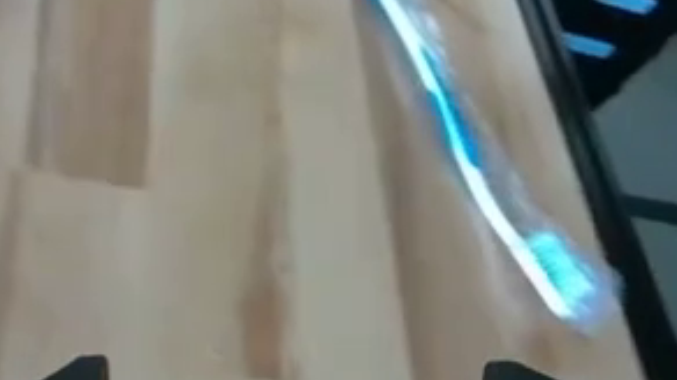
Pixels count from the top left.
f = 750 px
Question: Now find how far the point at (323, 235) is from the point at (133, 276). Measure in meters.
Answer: 0.070 m

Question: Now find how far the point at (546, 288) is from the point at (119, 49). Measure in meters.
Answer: 0.176 m

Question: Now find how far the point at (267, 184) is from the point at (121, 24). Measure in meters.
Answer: 0.086 m

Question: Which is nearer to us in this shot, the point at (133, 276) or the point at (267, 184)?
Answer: The point at (133, 276)

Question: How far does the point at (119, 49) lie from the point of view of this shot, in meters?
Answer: 0.276 m

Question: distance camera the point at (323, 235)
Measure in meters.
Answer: 0.261 m

